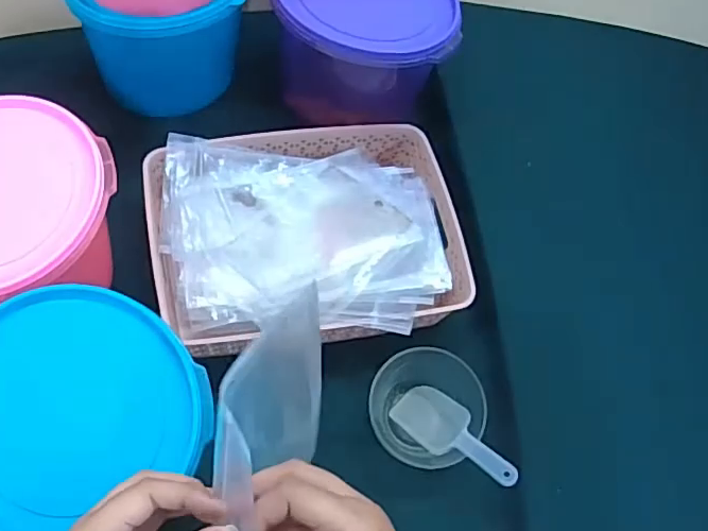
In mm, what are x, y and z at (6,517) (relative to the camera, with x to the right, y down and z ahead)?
(-246, 179, 394)

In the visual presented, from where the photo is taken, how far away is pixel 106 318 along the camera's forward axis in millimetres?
468

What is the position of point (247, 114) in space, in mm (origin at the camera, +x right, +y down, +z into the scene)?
(-144, -220, 916)

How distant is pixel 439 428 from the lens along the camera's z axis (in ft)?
2.231

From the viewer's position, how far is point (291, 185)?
727mm

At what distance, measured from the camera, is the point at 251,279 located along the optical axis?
64.3 cm

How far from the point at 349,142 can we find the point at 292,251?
16.4 centimetres

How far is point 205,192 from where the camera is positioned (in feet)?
2.204

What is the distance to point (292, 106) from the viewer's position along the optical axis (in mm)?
784

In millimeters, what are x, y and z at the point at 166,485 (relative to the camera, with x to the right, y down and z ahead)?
(-92, 109, 300)

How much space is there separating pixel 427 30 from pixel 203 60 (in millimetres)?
261

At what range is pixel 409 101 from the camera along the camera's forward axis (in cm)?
78.1

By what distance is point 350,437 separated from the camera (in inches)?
29.76

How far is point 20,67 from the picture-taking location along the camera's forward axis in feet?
2.992
